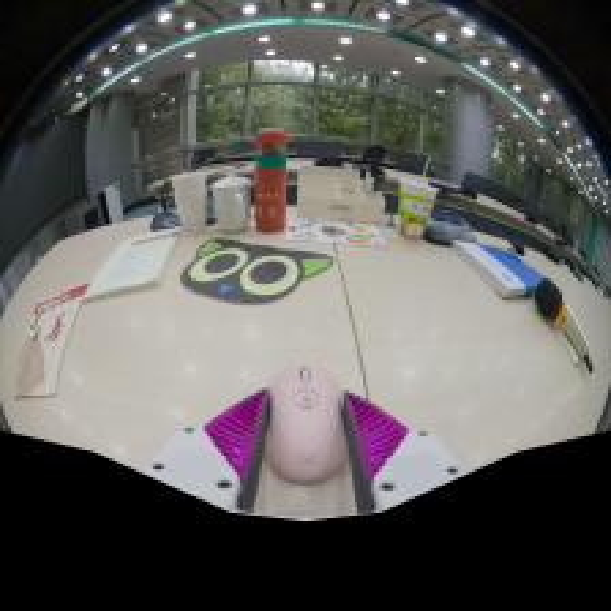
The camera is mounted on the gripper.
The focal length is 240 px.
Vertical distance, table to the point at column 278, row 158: 155 millimetres
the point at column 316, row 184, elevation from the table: 73 millimetres
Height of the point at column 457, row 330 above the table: 0 millimetres
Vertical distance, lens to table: 191 millimetres
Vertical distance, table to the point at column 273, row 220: 27 millimetres
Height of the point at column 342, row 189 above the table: 68 millimetres
